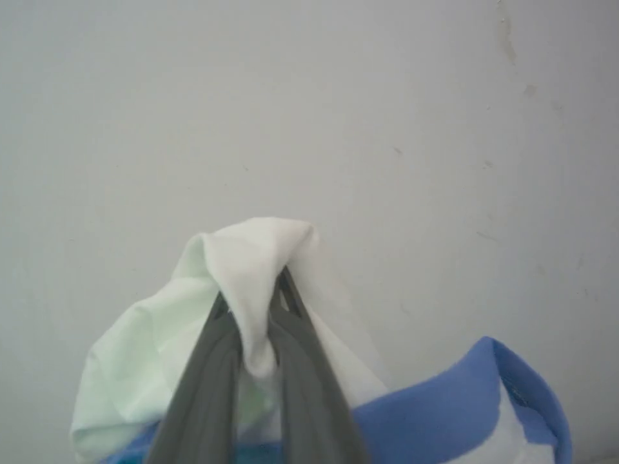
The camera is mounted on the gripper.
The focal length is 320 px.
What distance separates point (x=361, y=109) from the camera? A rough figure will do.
37 cm
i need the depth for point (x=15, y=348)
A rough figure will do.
39 cm
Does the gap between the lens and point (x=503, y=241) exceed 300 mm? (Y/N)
Y
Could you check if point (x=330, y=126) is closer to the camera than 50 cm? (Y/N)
Y
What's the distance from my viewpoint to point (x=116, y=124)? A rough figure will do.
33 cm
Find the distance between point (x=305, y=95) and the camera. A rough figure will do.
36 cm
